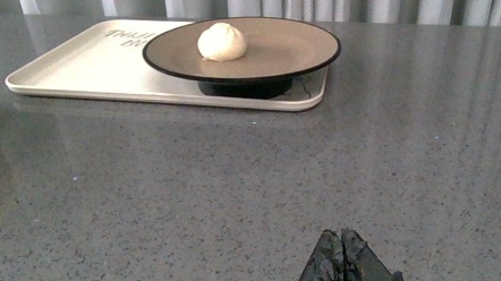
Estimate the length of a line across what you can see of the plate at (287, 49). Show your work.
Real size ≈ 21.9 cm
Opposite edges: (143, 50), (339, 50)
Size in pixels = 339 - 143 = 196 px
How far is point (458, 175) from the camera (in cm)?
38.4
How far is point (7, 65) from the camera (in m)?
0.612
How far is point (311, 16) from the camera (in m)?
0.787
